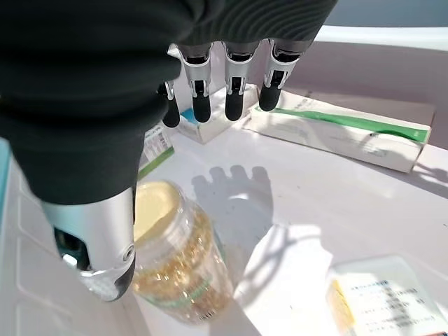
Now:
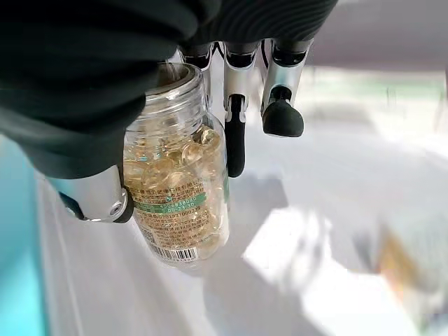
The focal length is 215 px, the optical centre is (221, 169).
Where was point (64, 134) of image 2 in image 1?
on the gripper
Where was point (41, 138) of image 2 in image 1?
on the gripper
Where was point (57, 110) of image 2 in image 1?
on the gripper
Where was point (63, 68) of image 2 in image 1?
on the gripper
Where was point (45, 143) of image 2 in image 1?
on the gripper
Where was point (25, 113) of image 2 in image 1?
on the gripper
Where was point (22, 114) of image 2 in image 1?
on the gripper
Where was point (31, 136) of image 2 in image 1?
on the gripper
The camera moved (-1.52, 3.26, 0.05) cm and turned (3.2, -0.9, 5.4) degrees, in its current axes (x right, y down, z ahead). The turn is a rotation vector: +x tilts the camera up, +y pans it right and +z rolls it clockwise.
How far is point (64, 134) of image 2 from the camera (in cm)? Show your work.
In image 1: it moves with the camera, so can't triangulate
Estimated depth ≈ 4.2 cm
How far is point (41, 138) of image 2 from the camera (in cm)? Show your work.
In image 1: it moves with the camera, so can't triangulate
Estimated depth ≈ 4.2 cm
